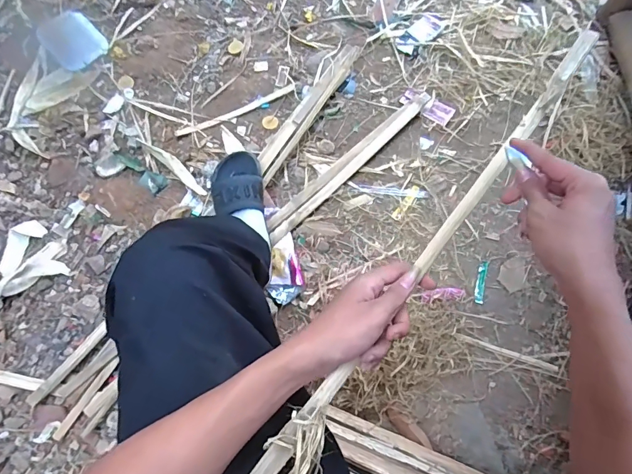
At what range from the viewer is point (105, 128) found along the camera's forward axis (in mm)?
971

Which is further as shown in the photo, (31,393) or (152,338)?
(31,393)

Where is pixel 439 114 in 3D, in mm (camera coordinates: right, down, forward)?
(288, -286, 944)

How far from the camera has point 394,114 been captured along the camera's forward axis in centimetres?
92.4

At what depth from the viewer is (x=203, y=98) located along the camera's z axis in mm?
985

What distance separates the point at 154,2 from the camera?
104.8 cm

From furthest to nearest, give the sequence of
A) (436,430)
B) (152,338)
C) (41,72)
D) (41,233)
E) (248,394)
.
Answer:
(41,72), (41,233), (436,430), (152,338), (248,394)

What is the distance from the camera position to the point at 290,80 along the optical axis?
978mm

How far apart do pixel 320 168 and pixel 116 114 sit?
506 millimetres

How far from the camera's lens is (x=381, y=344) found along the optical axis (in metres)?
0.376

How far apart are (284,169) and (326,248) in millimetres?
210

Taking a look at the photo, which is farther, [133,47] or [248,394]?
[133,47]

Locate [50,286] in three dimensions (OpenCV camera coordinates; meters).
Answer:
(-0.580, 0.108, 0.890)

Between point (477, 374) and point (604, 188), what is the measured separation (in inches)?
22.26

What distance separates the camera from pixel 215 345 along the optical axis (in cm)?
38.5

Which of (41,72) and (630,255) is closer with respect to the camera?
(630,255)

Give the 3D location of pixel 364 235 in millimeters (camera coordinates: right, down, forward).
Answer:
(108, -3, 885)

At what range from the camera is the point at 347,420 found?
27.30 inches

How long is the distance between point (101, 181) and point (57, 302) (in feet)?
0.929

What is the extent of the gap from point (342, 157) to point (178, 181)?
38.1 centimetres

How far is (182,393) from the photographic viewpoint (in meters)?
0.368

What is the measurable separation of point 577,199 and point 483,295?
542mm

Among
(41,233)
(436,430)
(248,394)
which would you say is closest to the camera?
(248,394)
